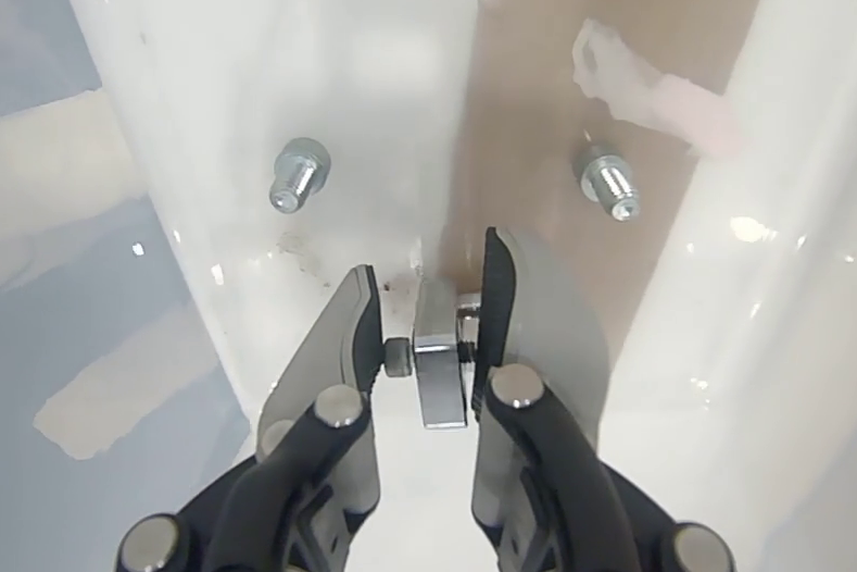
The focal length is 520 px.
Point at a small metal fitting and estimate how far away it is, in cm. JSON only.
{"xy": [303, 163], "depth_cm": 12.4}
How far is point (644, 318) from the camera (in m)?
0.163
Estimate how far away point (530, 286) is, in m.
0.104
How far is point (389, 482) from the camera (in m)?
0.218
